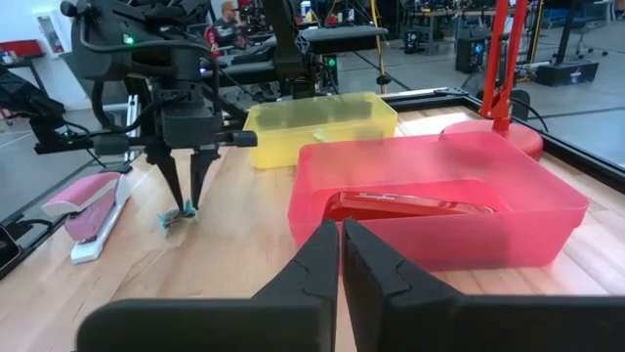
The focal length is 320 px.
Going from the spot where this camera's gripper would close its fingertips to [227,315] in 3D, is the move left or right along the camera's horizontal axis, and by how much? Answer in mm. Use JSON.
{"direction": "left", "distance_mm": 20}

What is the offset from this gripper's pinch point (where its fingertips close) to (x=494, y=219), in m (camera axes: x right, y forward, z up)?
(0.145, 0.155, -0.017)

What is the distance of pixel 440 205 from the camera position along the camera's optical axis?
0.999ft

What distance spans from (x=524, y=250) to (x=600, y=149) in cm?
275.3

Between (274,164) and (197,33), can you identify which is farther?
(274,164)

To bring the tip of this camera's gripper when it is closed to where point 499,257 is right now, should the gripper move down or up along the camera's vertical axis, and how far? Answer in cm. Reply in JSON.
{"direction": "down", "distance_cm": 5.5}

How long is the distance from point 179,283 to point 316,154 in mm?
227

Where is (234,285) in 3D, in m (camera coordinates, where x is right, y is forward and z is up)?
(-0.074, 0.312, -0.106)

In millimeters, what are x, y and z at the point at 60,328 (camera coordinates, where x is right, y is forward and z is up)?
(-227, 284, -136)

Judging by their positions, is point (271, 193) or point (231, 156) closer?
point (271, 193)

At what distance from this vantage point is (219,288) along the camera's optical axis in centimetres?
30.8

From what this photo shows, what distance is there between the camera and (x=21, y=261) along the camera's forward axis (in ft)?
1.232

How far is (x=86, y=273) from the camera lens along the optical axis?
1.140ft

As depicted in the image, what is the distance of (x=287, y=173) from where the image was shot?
51.3 centimetres

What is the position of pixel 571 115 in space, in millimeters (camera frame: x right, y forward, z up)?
(2377, 2838, 561)

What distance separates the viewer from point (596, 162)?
414mm

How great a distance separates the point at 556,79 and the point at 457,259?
436.1 centimetres

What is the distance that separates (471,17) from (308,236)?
629.9cm

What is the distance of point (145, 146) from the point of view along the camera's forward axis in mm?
365

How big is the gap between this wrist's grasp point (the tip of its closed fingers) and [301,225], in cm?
17.9

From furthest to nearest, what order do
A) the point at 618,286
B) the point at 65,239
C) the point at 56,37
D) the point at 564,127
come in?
the point at 56,37 → the point at 564,127 → the point at 65,239 → the point at 618,286

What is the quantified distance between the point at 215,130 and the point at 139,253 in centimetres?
17.3

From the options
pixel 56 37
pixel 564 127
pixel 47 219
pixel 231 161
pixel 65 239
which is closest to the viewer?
pixel 65 239

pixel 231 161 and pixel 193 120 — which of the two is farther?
pixel 231 161

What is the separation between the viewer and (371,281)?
2.72 inches

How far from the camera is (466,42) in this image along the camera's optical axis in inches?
180.06

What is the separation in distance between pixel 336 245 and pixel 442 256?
243 millimetres
